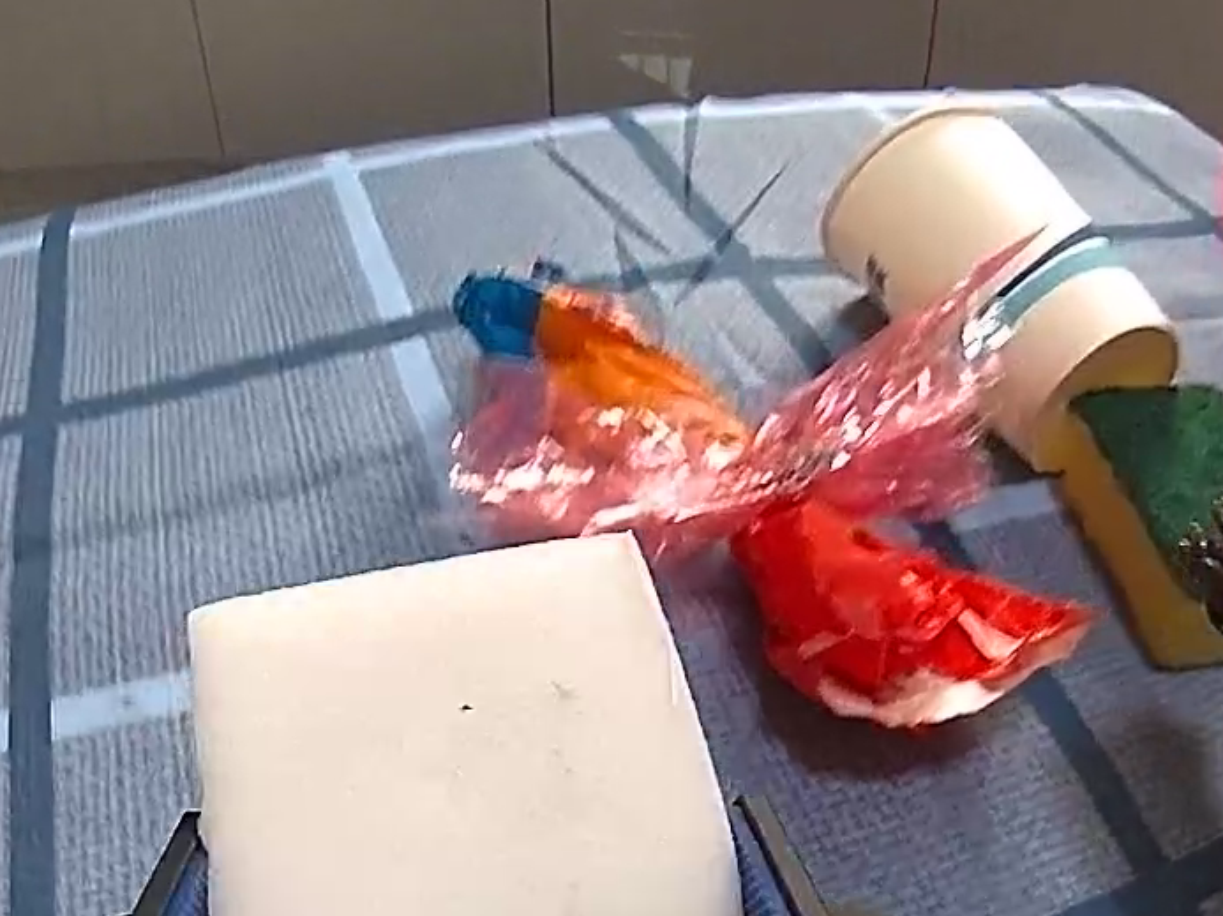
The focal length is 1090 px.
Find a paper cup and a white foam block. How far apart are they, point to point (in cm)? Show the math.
Paper cup: at (952, 189), depth ≈ 24.8 cm
White foam block: at (461, 795), depth ≈ 11.3 cm
Gap in the image plane ≈ 17.2 cm
Depth gap = 24.8 − 11.3 = 13.5 cm
Distance = √(gap in the image plane² + depth gap²) = √(17.2² + 13.5²) = 21.9 cm
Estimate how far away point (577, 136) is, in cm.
37.4
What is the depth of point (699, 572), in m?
0.23
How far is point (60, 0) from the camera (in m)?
1.19
